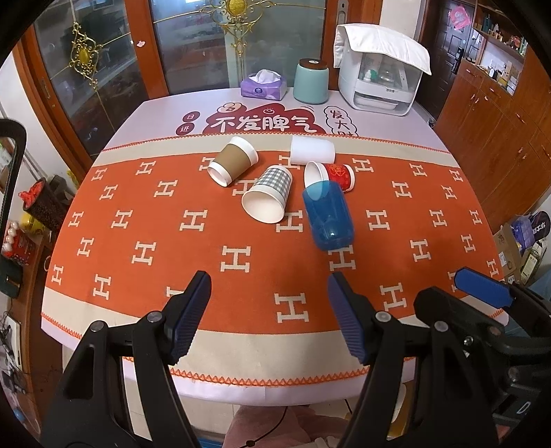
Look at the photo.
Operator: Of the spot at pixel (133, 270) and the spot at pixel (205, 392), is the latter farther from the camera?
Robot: no
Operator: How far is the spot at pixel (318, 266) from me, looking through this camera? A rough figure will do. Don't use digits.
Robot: thirty-four centimetres
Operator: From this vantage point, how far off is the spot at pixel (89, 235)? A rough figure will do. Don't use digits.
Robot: thirty-five centimetres
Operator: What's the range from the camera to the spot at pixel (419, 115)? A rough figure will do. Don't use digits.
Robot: sixty-six centimetres
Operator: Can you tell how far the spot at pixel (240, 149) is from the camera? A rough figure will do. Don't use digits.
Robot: thirty-nine centimetres
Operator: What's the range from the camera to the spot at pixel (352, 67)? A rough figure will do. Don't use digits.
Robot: fifty-one centimetres
